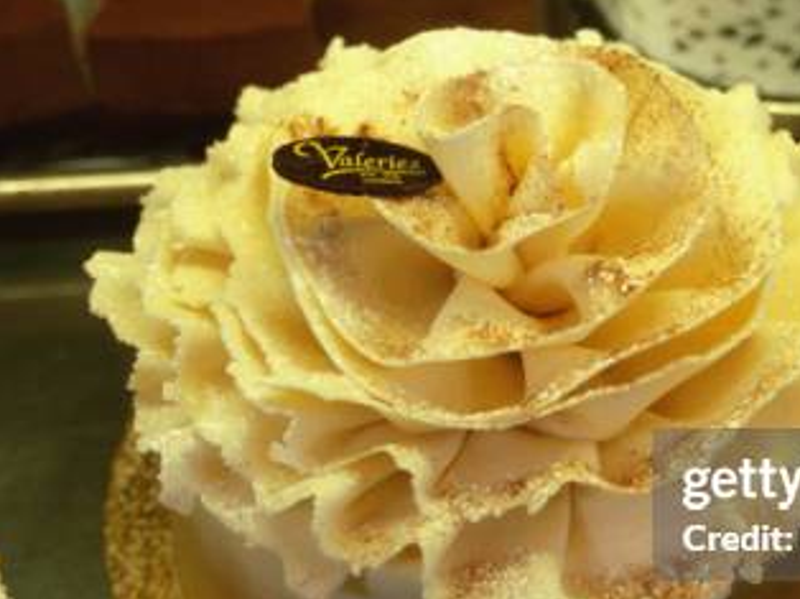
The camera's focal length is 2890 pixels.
foreground pick, the spot at pixel <85, 470> vs the white cream rosette: the white cream rosette
3D distance between the spot at pixel <85, 470> and the oval chocolate plaque located at <355, 166>: 20 cm
the oval chocolate plaque located at <355, 166> camera range: 71 cm
